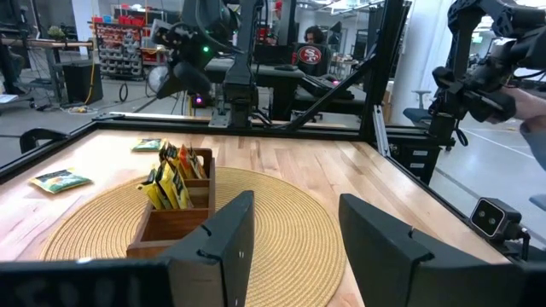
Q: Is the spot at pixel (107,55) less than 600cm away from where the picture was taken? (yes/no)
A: Yes
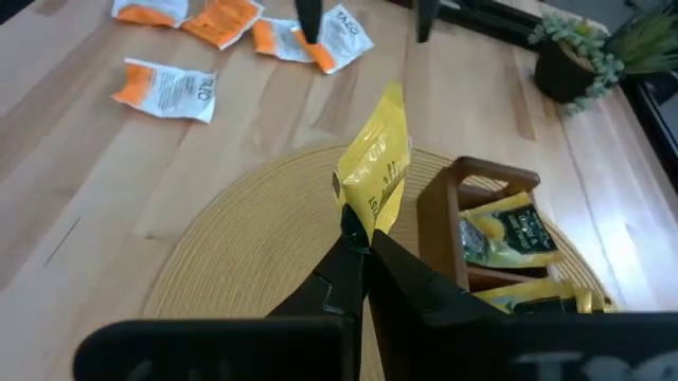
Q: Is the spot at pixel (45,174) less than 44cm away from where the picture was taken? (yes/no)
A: Yes
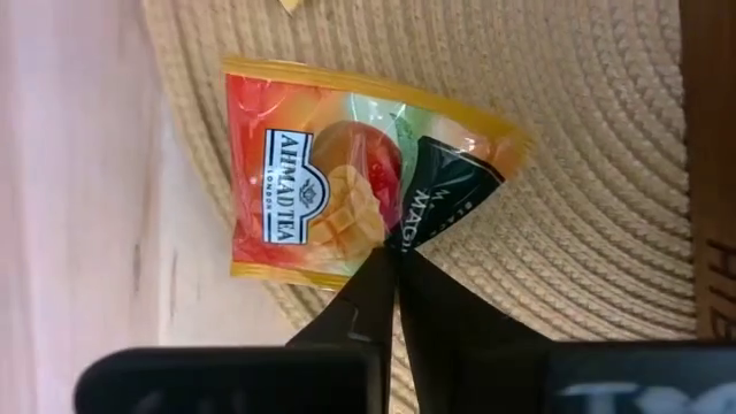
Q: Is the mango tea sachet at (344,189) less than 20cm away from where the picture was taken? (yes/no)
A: Yes
